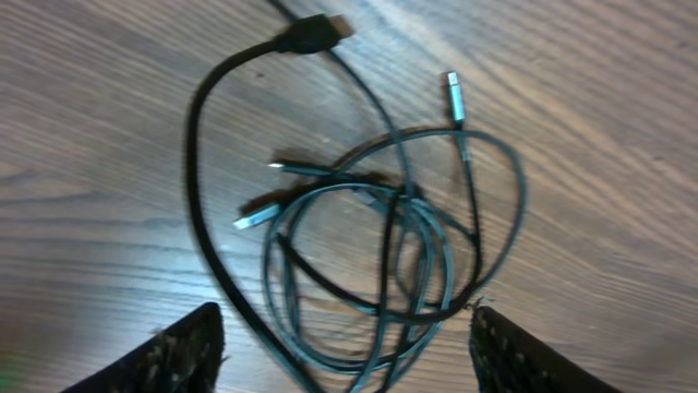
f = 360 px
Of the spot at x=120, y=106 and the spot at x=654, y=56, the one sitting further away is the spot at x=654, y=56.
Of the spot at x=327, y=213 and the spot at x=146, y=28, the one sitting further away is the spot at x=327, y=213.
Of the spot at x=572, y=224 and the spot at x=314, y=118, the one sitting further away is the spot at x=572, y=224.
The camera sees the spot at x=657, y=235 at a depth of 28.2 cm.
The actual distance between the spot at x=657, y=235 and the spot at x=146, y=28 is close to 38.3 cm.
Measured in 3D, the distance from the spot at x=654, y=56 to the spot at x=572, y=224 is 12.2 cm.
